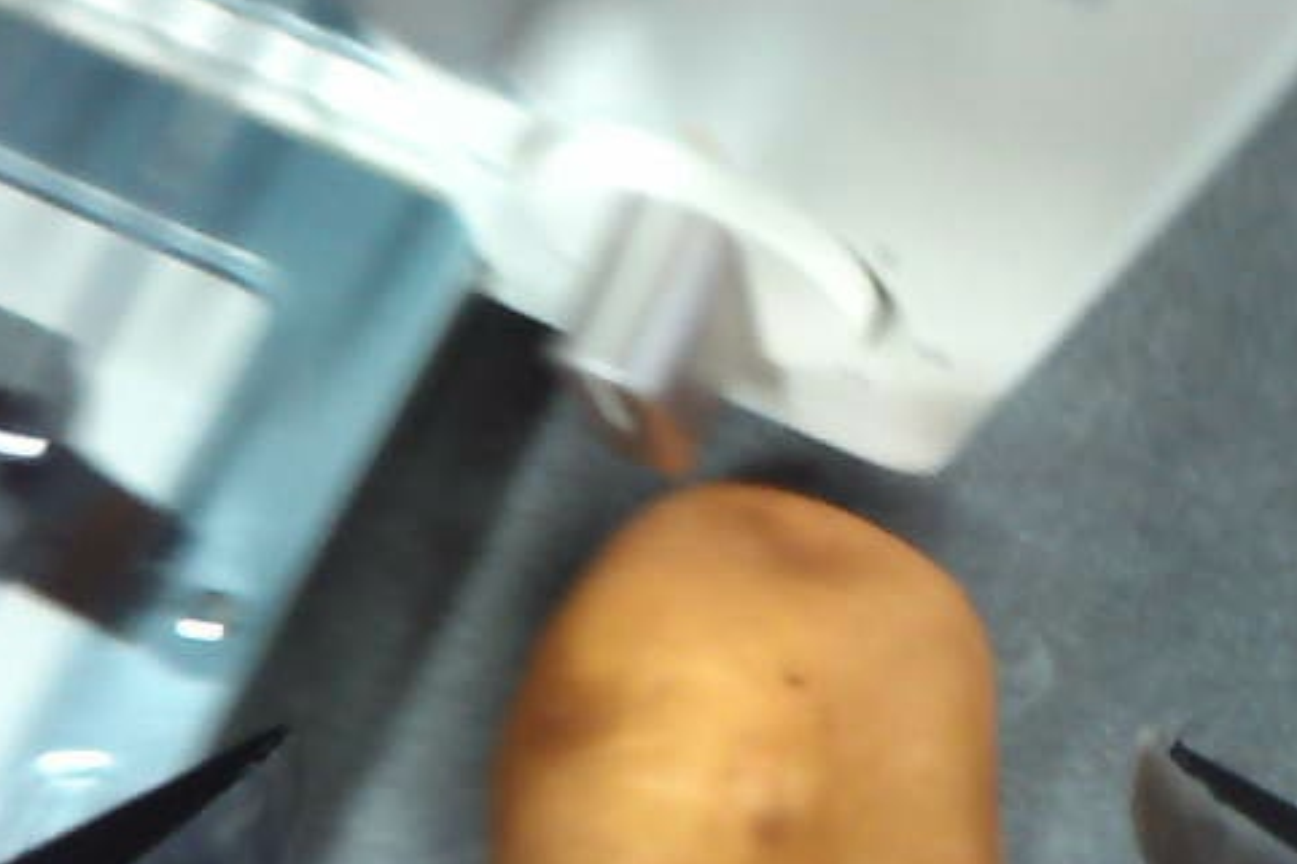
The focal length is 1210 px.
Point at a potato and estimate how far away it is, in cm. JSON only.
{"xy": [746, 827], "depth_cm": 12.8}
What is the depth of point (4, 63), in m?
0.157
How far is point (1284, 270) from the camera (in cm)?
19.8
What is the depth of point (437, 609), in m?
0.187
